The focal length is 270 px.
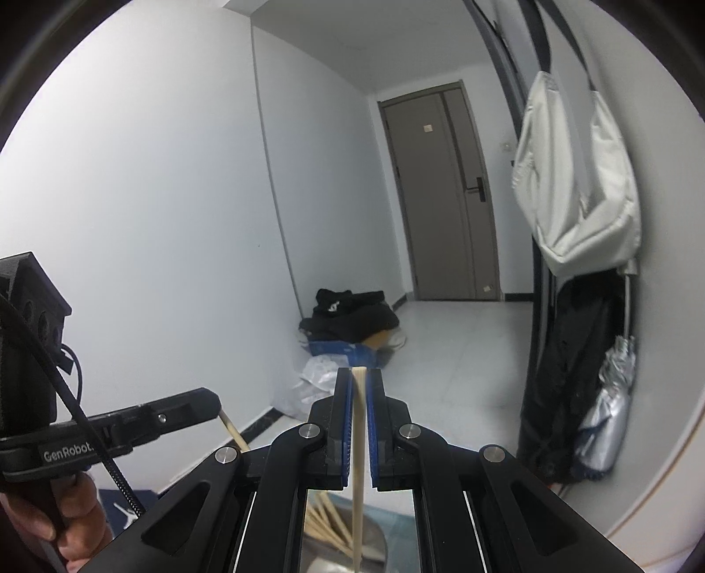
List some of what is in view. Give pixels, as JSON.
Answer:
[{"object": "steel cup", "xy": [372, 540]}]

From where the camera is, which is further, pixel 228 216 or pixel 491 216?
pixel 491 216

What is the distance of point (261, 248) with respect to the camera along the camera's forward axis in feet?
4.076

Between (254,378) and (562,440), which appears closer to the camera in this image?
(562,440)

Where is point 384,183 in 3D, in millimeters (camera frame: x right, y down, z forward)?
(229, -1151, 2362)

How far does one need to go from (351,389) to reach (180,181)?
3.851ft

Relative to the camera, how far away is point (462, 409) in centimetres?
112.4

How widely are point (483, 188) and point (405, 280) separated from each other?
1176 millimetres

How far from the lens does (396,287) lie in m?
2.533

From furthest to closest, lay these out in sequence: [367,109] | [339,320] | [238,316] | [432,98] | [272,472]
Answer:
[367,109], [432,98], [339,320], [238,316], [272,472]

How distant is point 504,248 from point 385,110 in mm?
1733

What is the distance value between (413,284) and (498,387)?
5.333 ft

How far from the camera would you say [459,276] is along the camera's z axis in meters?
2.422

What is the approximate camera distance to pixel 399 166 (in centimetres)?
231.8

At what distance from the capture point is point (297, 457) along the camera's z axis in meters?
0.069

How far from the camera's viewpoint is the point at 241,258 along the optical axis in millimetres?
1152

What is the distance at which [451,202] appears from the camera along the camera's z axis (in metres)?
2.211

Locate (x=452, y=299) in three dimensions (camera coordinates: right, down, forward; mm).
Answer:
(900, -66, 2548)
